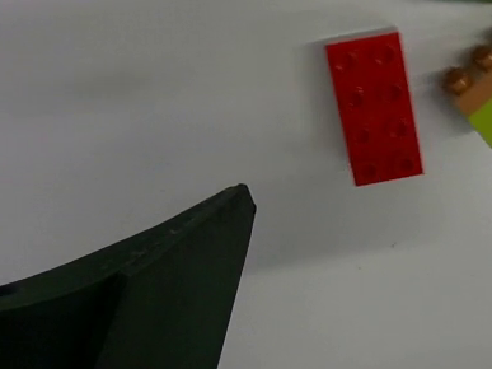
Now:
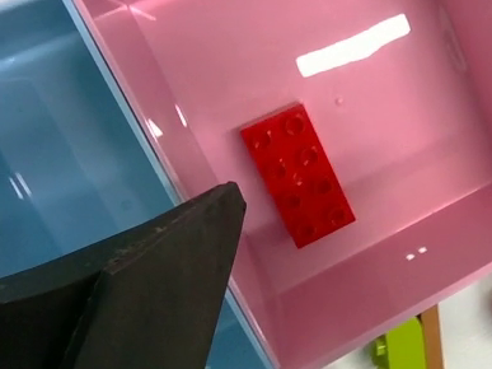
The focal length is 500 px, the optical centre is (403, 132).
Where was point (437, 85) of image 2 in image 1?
out of view
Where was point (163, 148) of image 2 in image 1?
out of view
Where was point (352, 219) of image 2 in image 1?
out of view
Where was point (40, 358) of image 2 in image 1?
on the gripper
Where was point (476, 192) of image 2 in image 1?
out of view
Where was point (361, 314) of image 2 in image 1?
out of view
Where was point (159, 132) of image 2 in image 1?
out of view
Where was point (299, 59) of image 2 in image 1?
out of view
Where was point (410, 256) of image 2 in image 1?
out of view
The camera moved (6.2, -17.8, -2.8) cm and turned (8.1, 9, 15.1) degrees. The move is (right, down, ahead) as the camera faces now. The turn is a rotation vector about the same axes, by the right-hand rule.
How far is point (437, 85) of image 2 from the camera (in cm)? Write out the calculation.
Same point in image 1: out of view, so can't triangulate
Estimated depth ≈ 26.9 cm
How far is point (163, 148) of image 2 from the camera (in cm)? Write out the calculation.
Same point in image 1: out of view, so can't triangulate
Estimated depth ≈ 17.3 cm
